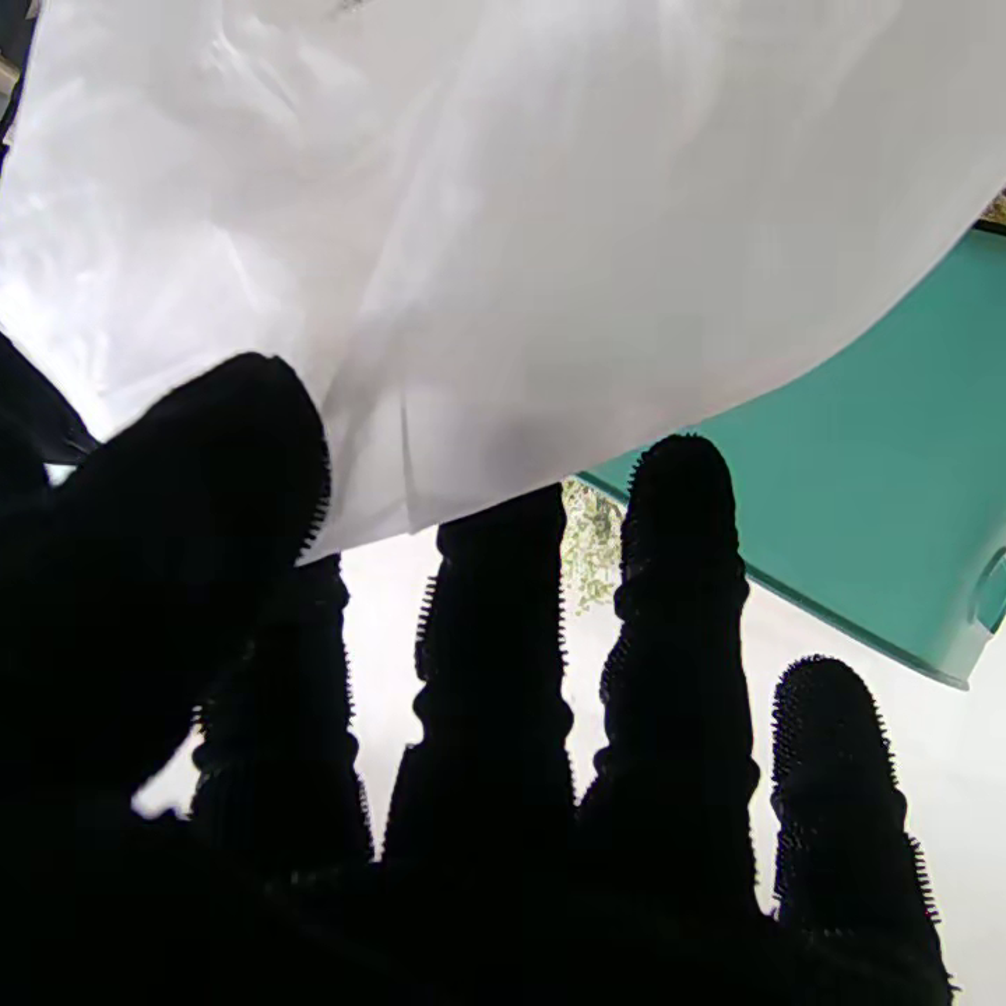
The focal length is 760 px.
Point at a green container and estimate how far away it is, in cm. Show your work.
Pixel: (908, 456)
Edges: (803, 607), (1001, 232)
Size in the image = sqrt((1001 - 803)^2 + (607 - 232)^2) = 424 px
Physical size: about 14.5 cm
Distance = focal length * physical size / size in the image = 760 * 14.5 / 424 = 26.0 cm
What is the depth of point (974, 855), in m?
0.477
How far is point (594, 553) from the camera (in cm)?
72.4
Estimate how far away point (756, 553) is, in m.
0.276
